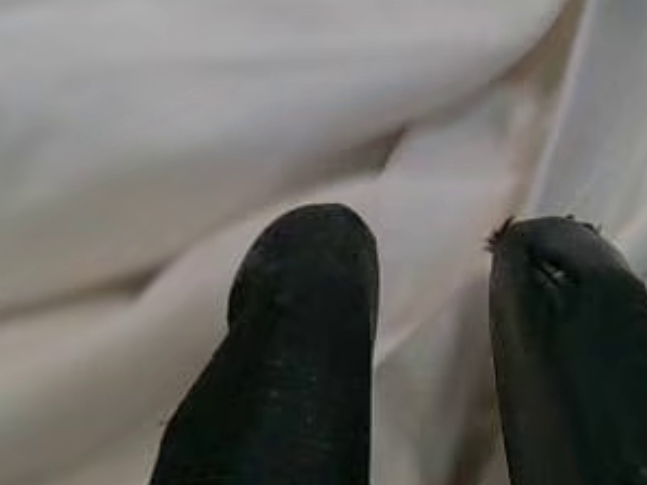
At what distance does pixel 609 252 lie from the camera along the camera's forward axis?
86mm

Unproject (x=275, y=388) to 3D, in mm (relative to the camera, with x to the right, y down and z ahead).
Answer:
(-4, 11, 70)

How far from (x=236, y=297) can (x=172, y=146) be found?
0.159ft

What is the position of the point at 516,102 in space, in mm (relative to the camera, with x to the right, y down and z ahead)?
(30, -22, 137)

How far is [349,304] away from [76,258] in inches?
2.70

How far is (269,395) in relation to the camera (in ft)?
0.227

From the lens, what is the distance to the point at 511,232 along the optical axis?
93 mm

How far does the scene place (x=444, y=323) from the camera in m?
0.109

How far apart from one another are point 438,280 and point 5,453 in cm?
6.4

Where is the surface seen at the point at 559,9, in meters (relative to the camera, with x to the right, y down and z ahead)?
(0.038, -0.037, 0.137)

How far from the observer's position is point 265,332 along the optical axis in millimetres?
77

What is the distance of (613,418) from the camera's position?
66 millimetres

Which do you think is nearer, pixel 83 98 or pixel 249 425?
pixel 249 425

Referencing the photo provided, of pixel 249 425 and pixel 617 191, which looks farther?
pixel 617 191

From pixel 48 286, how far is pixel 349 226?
0.061m

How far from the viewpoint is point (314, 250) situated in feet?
0.293

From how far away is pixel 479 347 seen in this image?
0.107 meters

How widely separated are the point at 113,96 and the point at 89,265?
2.7 centimetres

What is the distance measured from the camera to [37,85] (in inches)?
5.57
